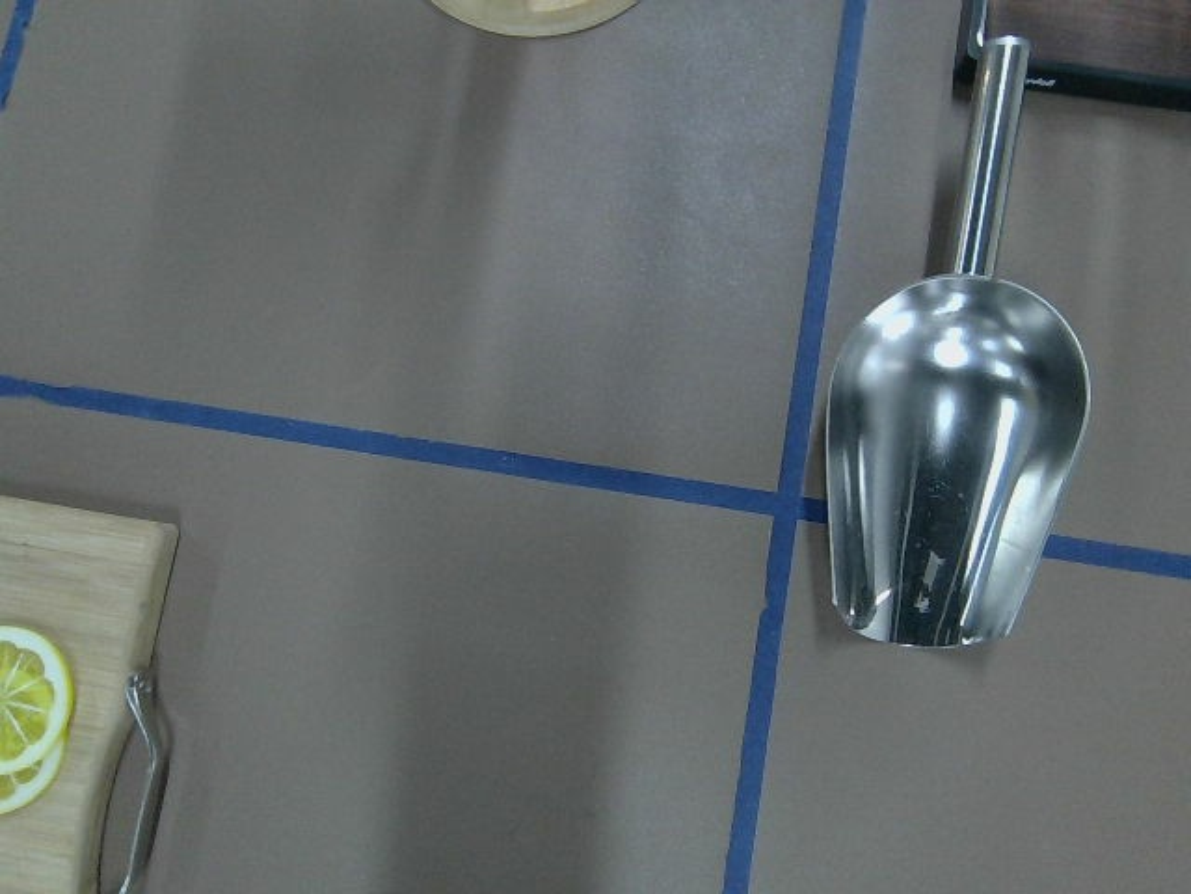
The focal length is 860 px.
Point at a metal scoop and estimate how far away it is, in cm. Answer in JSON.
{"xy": [955, 464], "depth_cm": 32.8}
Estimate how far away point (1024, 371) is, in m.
0.325
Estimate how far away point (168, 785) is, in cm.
36.5
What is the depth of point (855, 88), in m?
0.392
